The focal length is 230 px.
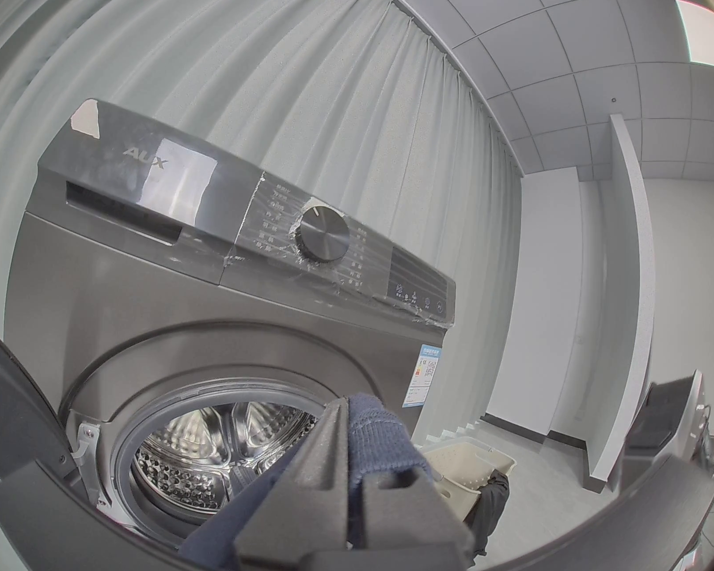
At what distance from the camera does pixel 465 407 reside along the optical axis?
5.522 ft

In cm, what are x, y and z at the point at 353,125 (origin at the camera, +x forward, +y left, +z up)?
(86.6, 1.2, 69.5)

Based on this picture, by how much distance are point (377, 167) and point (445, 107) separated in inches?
38.12

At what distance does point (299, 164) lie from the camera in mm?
750

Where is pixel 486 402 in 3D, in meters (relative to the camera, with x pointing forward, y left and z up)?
(1.966, -1.296, -1.167)

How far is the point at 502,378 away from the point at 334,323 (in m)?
2.456

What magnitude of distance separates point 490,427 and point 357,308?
8.126 feet

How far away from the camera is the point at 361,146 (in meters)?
0.897

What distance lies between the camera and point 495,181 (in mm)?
1812

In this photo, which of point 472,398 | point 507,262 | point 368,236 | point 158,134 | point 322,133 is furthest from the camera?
point 507,262

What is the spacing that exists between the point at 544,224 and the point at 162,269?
121.79 inches

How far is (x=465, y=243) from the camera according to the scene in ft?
4.713

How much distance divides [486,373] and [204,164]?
2.343 meters

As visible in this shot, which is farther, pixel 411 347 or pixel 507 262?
pixel 507 262

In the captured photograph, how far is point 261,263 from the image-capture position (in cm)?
20.6

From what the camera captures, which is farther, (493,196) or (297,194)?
(493,196)

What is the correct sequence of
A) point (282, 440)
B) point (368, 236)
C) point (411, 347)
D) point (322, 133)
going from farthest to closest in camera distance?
point (322, 133), point (282, 440), point (411, 347), point (368, 236)

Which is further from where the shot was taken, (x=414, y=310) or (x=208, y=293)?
(x=414, y=310)

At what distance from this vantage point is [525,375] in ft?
6.106

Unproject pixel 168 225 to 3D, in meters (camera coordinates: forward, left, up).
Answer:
(0.155, 0.159, 0.050)

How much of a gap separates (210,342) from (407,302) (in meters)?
0.249

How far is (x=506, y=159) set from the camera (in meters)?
2.103

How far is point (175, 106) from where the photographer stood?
1.531 feet
